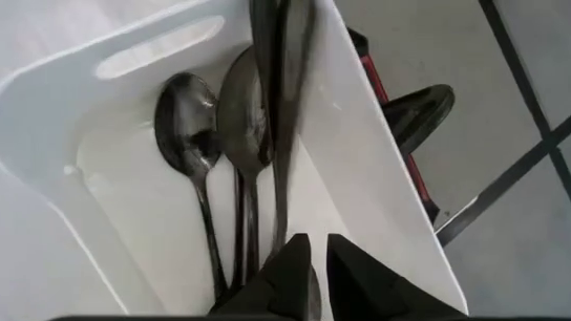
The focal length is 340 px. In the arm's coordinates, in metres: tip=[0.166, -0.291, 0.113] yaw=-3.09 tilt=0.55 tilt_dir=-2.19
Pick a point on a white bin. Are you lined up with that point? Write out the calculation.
White bin: at (71, 157)
Spot straight below the gripper: (247, 232)
Offset right in the picture ≈ -0.094 m
Offset up in the picture ≈ 0.041 m
Picture right, in the arm's axes = (cos(yaw), sin(yaw)) = (cos(-3.09), sin(-3.09)) = (-0.999, -0.052)
Picture up, in the arm's axes = (-sin(yaw), cos(yaw)) = (0.052, -0.999)
Move = offset right * picture right + offset up * picture up = -0.094 * (-0.999, -0.052) + 0.041 * (0.052, -0.999) = (0.096, -0.036) m
Target = tip + move = (0.166, -0.291) + (0.096, -0.036) = (0.262, -0.327) m
Distance to move = sqrt(0.096^2 + (-0.036)^2) = 0.103 m
Lined up (within 0.02 m)? 0.103 >= 0.02, so no
